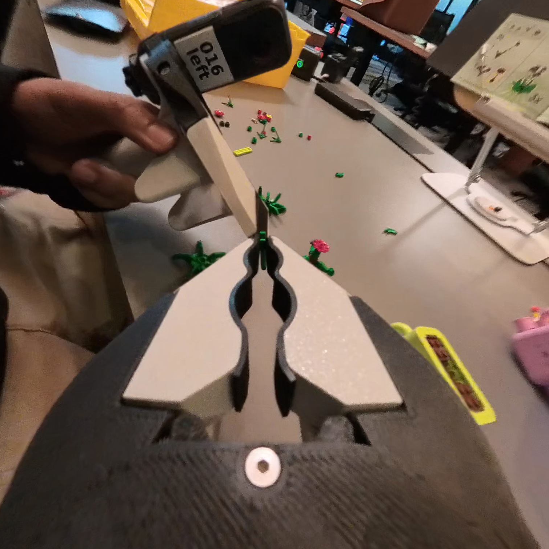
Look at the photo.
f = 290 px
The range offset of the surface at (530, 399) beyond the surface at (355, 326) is 187mm.
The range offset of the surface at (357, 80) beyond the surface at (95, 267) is 2150mm.
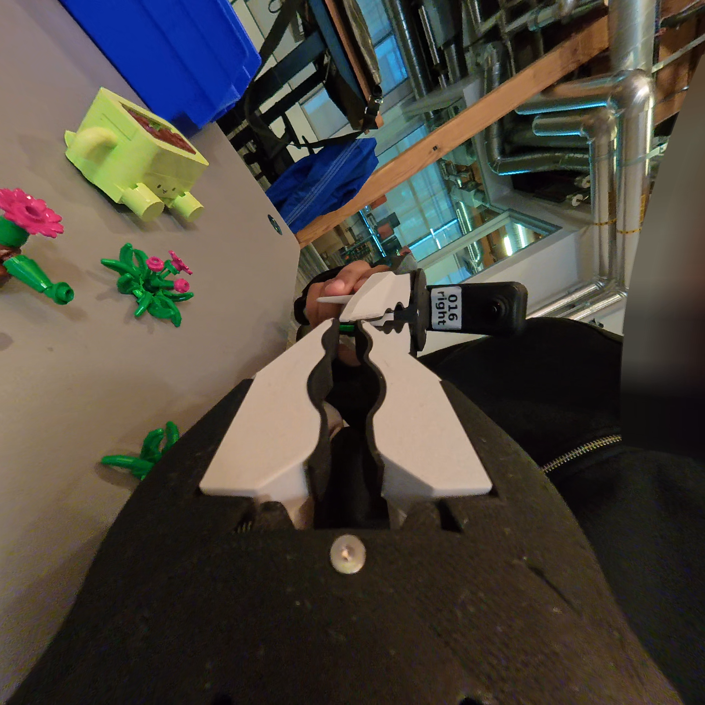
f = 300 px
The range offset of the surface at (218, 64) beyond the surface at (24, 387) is 152mm.
